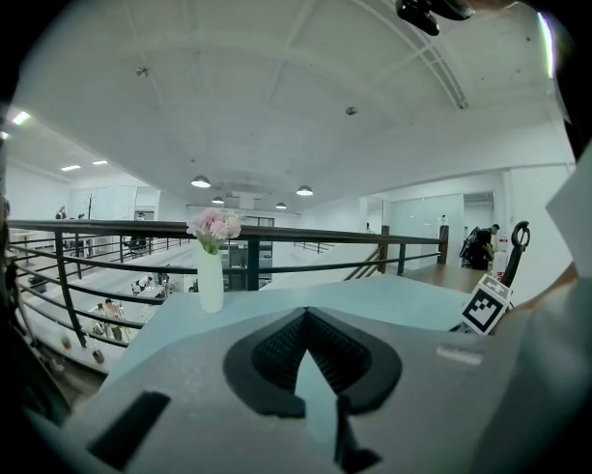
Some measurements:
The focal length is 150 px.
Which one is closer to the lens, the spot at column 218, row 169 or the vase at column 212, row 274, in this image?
The vase at column 212, row 274
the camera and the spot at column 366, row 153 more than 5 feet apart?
Yes
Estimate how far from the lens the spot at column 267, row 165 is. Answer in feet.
Approx. 15.5 feet
